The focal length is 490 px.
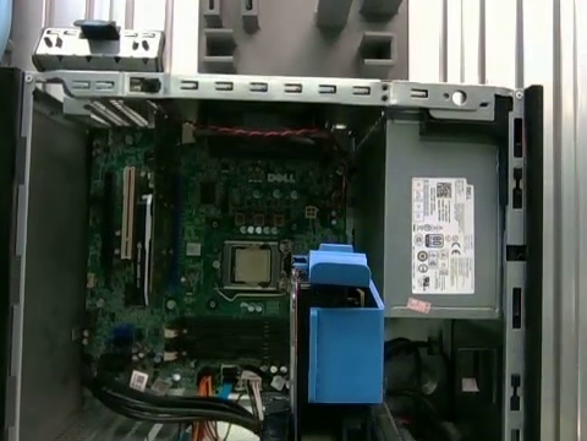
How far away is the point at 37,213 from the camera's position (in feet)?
1.171

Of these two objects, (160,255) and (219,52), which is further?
(219,52)

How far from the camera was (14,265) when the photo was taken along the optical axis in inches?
11.98

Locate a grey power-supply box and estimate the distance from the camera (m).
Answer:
[443,232], 0.322 m

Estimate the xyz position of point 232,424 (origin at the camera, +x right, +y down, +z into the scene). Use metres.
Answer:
(-0.052, 0.177, 0.417)

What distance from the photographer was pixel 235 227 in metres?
0.458

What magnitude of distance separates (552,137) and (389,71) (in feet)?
0.613

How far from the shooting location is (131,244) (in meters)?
0.440

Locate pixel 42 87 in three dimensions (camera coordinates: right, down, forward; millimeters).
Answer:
(-169, -89, 327)

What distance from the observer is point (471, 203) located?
323mm

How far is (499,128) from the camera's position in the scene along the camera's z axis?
318 mm

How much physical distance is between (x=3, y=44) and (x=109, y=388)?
0.323 metres

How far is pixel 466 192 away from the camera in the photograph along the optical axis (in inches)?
12.74

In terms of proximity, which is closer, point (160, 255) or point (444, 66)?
point (160, 255)

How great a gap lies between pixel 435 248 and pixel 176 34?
0.336 m

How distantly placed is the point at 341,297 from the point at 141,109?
30.3cm

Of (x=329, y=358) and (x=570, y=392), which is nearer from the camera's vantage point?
(x=329, y=358)

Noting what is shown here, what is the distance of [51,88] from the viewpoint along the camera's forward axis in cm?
33.9
